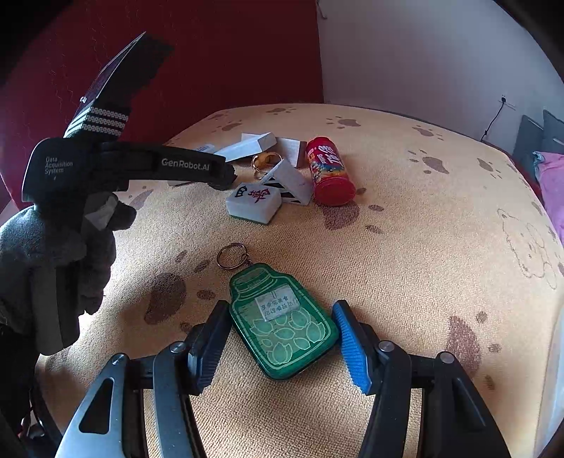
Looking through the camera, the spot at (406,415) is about 4 centimeters away.
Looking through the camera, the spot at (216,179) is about 13 centimeters away.
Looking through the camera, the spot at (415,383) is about 6 centimeters away.
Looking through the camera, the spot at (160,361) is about 6 centimeters away.
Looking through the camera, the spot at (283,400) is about 9 centimeters away.
